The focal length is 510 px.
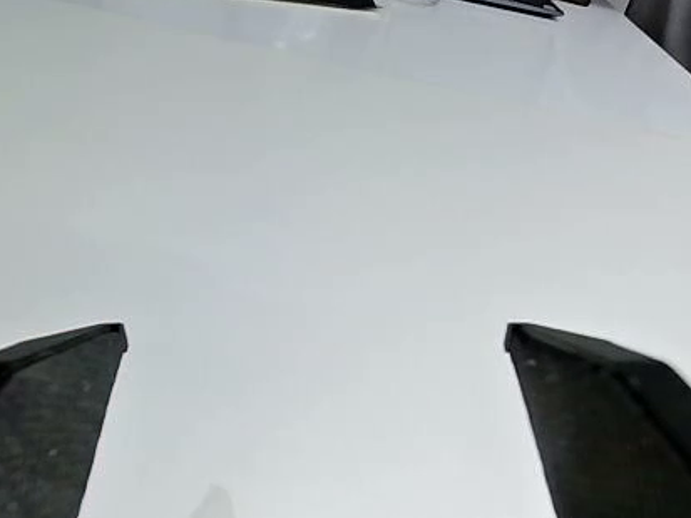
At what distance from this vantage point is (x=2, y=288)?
212 millimetres

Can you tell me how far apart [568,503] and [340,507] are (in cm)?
11.3

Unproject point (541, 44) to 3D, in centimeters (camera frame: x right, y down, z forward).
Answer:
(23.5, -25.7, 64.3)

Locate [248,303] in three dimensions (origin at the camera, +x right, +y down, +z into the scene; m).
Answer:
(-0.045, 0.021, 0.232)

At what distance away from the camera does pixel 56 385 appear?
0.076 metres

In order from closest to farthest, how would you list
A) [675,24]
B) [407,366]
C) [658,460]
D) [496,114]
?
[658,460] < [407,366] < [496,114] < [675,24]

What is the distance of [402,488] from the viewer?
0.179 meters

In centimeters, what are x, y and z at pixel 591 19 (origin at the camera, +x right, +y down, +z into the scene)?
(37.0, -35.9, 80.9)

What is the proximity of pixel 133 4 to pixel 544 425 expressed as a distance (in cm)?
50.0

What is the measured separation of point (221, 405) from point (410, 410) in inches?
3.02

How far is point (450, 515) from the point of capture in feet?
0.575

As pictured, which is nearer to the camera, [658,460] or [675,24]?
[658,460]

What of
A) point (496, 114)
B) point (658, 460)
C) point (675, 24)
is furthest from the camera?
point (675, 24)

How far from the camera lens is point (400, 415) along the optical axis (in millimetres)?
203

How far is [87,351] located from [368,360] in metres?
0.149

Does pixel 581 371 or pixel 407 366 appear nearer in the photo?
pixel 581 371

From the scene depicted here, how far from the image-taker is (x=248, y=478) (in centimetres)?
17.0

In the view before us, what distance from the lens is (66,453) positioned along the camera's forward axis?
0.251ft

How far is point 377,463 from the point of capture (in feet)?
0.607

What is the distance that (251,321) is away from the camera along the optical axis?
0.223m

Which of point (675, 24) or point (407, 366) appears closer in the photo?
point (407, 366)

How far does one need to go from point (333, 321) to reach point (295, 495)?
84 mm

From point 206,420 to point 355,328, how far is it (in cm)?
8.0
